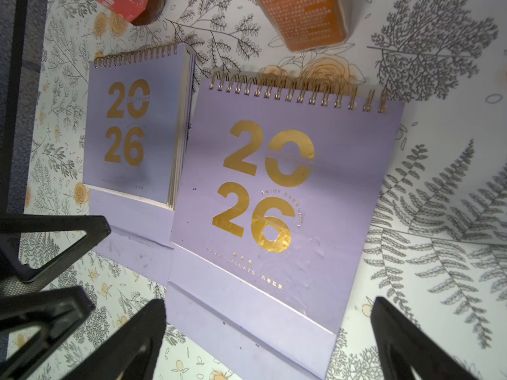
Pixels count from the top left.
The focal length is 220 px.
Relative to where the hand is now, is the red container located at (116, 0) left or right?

left

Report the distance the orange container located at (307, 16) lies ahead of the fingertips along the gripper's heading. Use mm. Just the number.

92

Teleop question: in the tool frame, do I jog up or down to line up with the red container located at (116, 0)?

up

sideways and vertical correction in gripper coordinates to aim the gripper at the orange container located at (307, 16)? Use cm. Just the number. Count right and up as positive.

[2.4, 11.2]

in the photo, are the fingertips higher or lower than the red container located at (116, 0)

lower

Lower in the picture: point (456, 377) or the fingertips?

point (456, 377)

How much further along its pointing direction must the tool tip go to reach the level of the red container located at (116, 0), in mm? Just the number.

188

